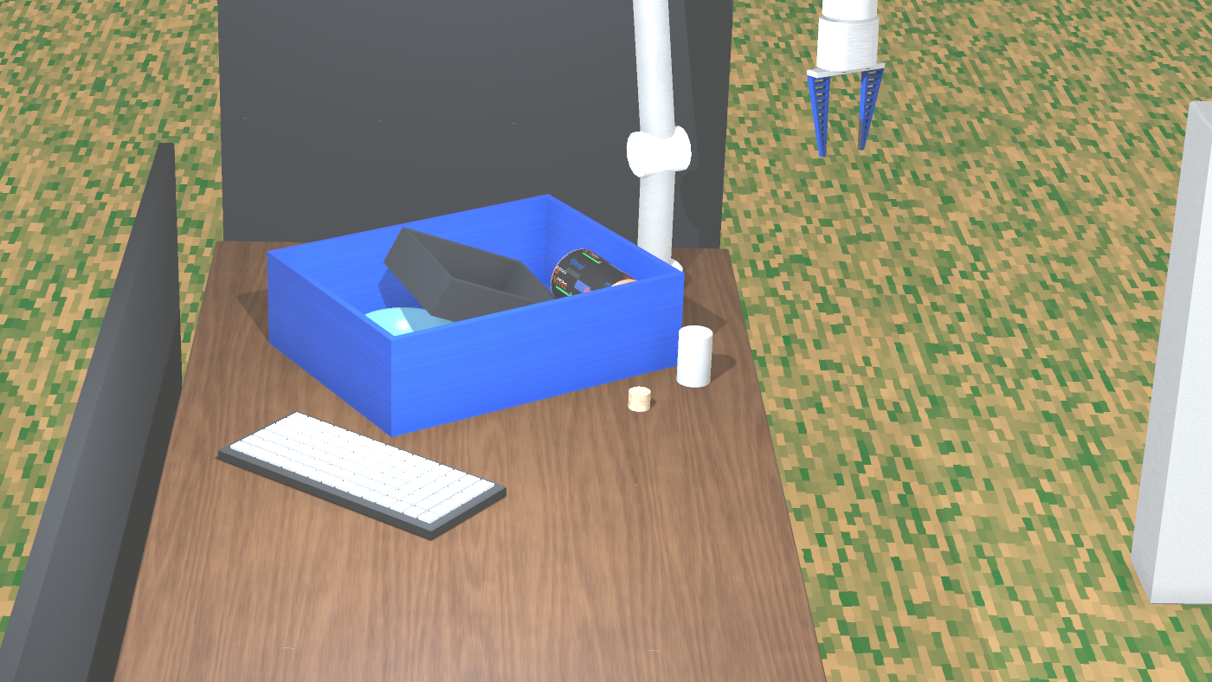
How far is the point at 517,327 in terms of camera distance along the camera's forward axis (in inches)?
121.53

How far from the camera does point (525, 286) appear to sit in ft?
10.89

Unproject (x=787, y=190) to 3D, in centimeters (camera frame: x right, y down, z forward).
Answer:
(39.6, -32.8, 586.4)

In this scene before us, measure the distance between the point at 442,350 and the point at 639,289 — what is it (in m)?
0.27

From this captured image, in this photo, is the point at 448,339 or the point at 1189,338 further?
the point at 1189,338

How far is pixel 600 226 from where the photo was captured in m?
3.33

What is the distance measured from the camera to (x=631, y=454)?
9.915ft

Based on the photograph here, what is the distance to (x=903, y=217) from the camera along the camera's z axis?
574.0cm

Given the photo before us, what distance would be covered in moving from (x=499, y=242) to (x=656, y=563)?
72.8 centimetres

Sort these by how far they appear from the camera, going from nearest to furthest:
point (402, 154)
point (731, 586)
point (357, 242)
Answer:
1. point (731, 586)
2. point (357, 242)
3. point (402, 154)

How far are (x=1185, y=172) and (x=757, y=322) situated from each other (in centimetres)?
130.0

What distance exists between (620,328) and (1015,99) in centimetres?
350.0

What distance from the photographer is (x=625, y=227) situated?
380.3cm

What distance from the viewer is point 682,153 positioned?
3366 mm

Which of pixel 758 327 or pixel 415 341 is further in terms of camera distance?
pixel 758 327

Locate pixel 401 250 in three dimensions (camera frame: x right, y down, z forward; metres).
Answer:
(-0.244, -0.108, 3.208)

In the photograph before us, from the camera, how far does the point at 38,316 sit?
16.765 ft
